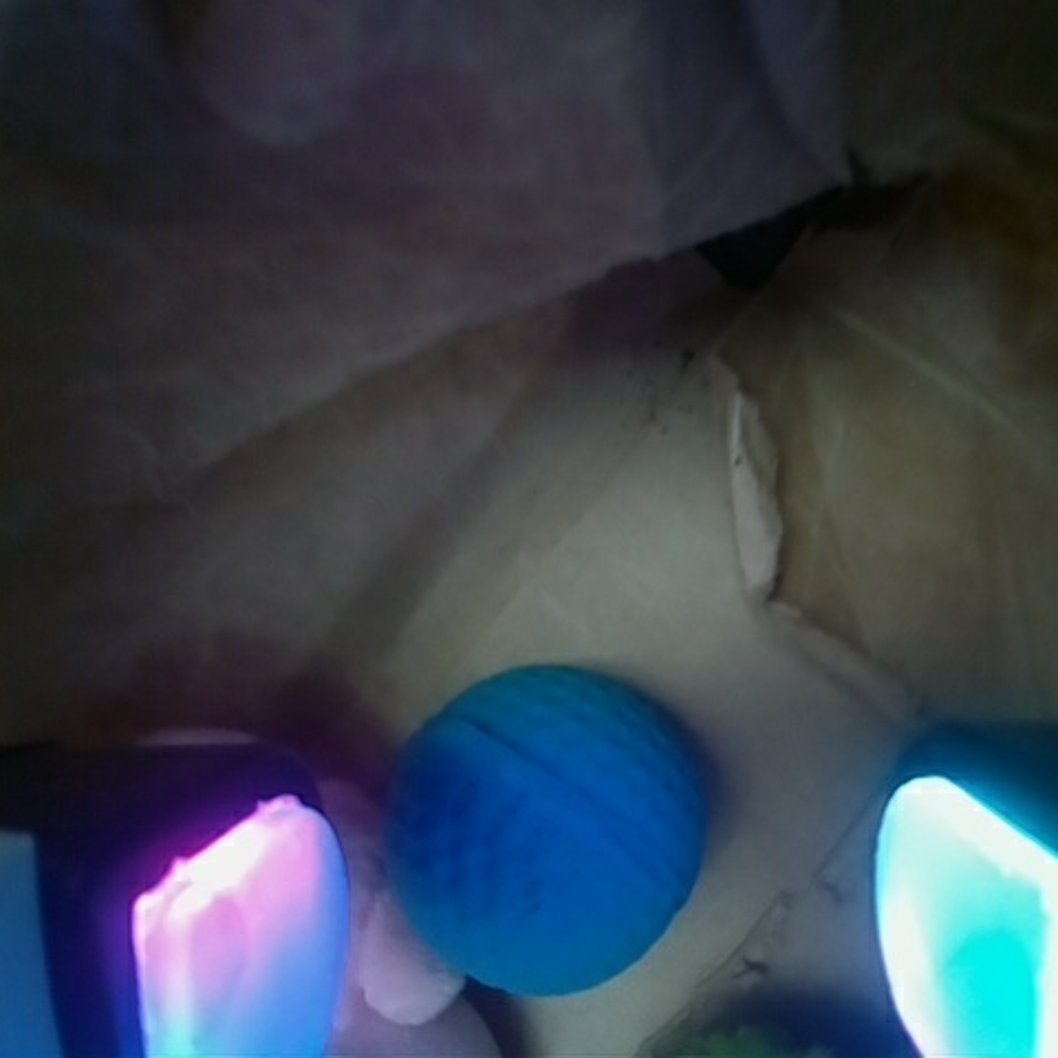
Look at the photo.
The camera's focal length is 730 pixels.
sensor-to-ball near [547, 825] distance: 3 inches
